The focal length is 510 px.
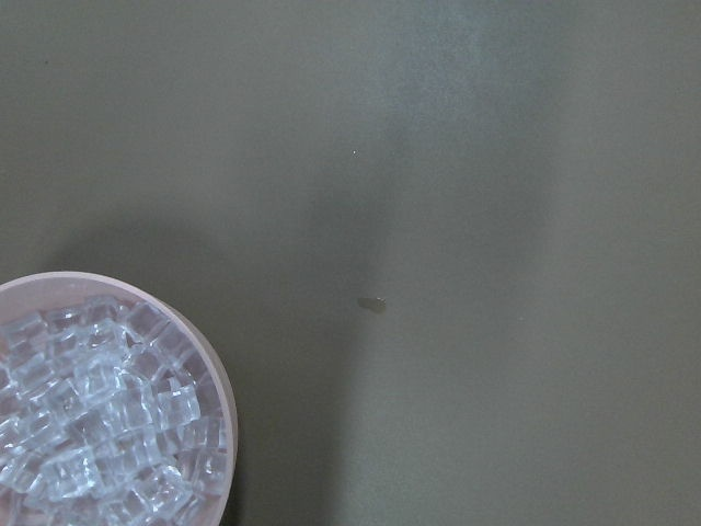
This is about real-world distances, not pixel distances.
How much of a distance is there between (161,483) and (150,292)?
0.458 ft

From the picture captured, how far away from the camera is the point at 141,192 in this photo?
39.4 cm

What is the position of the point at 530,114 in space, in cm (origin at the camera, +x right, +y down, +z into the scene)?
(13.7, -11.2, 38.6)

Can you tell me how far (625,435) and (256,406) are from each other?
0.886 ft

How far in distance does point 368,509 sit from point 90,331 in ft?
0.76

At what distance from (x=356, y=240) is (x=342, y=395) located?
0.12 metres

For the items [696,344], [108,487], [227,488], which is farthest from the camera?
[696,344]

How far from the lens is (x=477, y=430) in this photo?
36.9 centimetres

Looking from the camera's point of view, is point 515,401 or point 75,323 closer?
point 75,323

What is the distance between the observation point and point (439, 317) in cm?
37.7

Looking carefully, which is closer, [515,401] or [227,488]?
[227,488]

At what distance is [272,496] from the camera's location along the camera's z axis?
371 mm

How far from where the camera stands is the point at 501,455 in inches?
14.46

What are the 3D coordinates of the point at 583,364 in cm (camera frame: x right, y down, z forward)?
(17.0, 7.6, 37.0)

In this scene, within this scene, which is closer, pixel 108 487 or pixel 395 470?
pixel 108 487

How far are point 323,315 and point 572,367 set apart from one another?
0.612 feet

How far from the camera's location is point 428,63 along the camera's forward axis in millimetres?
393

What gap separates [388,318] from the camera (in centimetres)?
37.8

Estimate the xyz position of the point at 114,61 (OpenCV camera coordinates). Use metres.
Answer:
(-0.189, -0.160, 0.404)

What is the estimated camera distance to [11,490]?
0.32 metres

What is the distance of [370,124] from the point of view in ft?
1.28

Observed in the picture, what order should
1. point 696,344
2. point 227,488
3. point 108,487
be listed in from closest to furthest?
point 227,488 < point 108,487 < point 696,344

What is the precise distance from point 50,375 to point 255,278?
0.486ft
